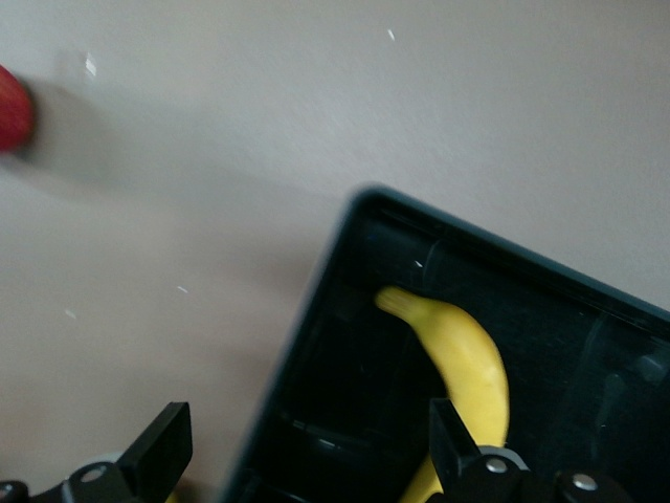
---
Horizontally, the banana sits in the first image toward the right.
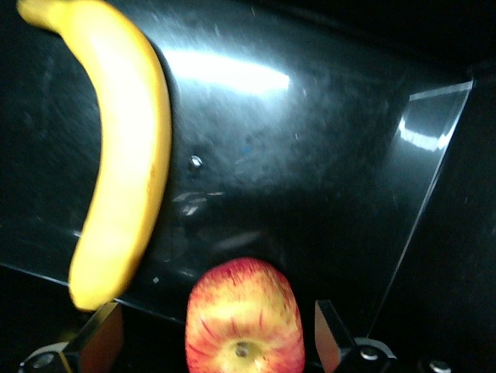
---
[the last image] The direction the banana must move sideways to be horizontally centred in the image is right.
